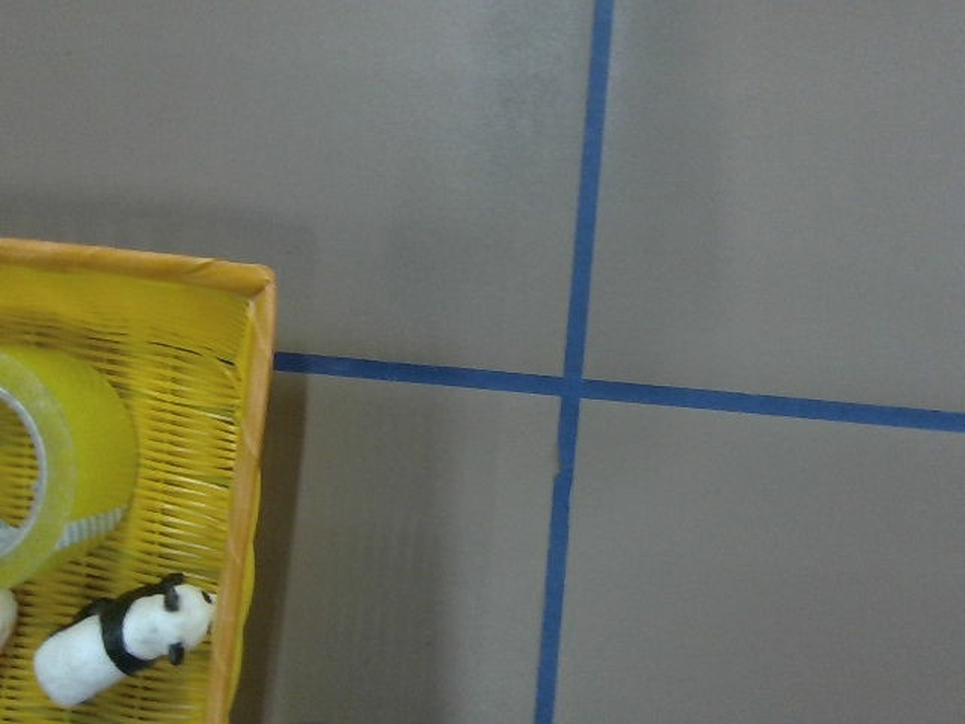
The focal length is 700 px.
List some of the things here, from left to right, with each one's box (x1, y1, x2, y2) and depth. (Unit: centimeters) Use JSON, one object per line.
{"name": "yellow basket", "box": [0, 240, 276, 724], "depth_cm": 35.5}
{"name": "yellow tape roll", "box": [0, 345, 137, 588], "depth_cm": 31.4}
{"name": "panda figurine", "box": [35, 573, 216, 707], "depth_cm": 31.2}

